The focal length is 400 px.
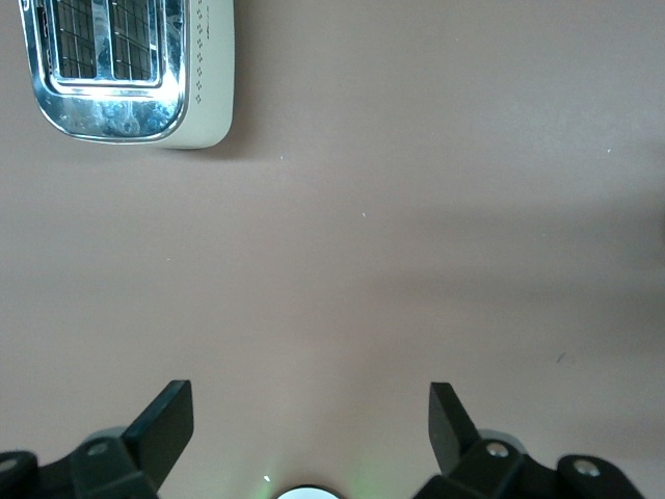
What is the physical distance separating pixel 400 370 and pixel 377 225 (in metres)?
0.232

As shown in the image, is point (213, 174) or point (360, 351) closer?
point (213, 174)

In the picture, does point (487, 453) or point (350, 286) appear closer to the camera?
point (487, 453)

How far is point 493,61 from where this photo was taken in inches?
20.78

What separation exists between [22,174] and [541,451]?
91.0cm

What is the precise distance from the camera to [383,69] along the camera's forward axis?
0.535 meters

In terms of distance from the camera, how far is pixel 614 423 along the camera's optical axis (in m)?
0.633

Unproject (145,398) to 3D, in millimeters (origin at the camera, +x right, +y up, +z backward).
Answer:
(-311, -237, -656)

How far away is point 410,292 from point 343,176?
198 mm

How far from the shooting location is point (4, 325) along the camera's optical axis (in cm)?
63.8

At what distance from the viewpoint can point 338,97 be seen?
0.544 m

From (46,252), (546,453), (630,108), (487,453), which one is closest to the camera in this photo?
(487,453)

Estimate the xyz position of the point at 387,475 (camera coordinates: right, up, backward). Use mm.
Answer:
(86, -371, -670)

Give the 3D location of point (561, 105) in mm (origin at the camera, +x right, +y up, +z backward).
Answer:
(303, 199, -536)

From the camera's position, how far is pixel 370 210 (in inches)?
22.68

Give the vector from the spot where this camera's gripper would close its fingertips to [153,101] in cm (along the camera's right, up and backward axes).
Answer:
(-16.6, 20.9, -22.2)

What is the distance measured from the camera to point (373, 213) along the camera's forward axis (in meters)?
0.576

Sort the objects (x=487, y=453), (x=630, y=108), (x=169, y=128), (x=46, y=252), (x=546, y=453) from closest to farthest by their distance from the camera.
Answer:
(x=487, y=453) < (x=169, y=128) < (x=630, y=108) < (x=46, y=252) < (x=546, y=453)

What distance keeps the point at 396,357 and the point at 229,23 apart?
511 millimetres

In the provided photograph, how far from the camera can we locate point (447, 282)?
23.41 inches

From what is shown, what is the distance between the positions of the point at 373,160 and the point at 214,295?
31.1 centimetres

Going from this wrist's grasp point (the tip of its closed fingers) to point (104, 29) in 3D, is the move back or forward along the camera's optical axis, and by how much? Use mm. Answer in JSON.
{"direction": "forward", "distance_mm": 215}

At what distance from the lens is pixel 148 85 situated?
1.258 ft

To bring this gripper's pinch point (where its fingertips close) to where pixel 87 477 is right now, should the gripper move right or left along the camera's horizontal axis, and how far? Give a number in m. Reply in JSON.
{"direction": "left", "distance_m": 0.048}

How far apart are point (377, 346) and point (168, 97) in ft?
1.440

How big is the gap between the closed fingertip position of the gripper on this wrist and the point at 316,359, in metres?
0.477

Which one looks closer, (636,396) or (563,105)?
(563,105)
